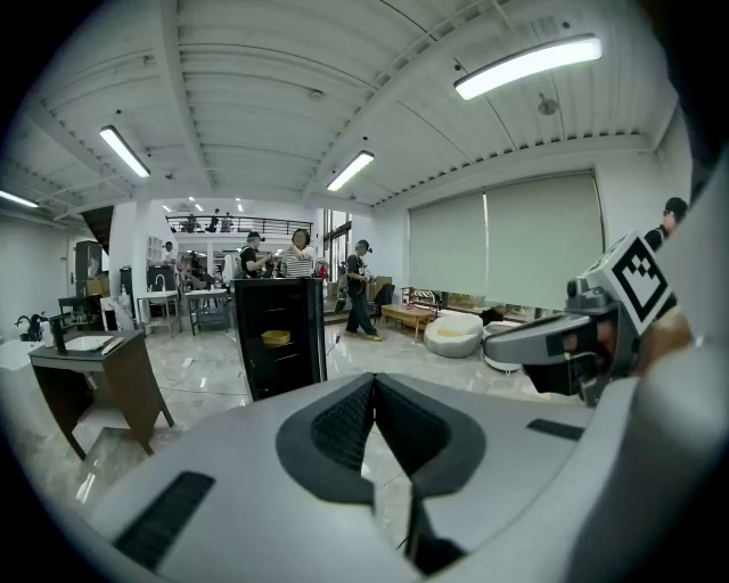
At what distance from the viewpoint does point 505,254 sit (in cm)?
227.3

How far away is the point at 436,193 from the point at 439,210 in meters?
0.344

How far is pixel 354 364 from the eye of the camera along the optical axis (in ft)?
6.573

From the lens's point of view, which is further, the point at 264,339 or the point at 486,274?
the point at 486,274

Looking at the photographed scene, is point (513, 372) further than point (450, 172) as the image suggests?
No

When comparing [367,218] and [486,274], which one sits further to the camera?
[367,218]

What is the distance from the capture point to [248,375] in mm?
721

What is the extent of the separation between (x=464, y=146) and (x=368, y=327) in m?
3.165

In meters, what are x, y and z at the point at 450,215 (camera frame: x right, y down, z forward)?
(1.594, -1.445, 2.956)

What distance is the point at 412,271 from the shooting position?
12.424ft

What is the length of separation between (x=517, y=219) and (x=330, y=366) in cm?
342.9

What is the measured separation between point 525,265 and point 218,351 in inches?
188.80

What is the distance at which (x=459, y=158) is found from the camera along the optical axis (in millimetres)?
2141

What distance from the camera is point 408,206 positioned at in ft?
11.999

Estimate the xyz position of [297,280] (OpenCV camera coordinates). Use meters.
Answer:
(-0.378, -0.057, 0.899)

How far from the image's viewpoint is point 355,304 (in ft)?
9.141

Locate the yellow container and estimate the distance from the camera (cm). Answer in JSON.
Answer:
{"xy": [276, 336], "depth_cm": 98.9}

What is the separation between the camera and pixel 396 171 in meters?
2.721
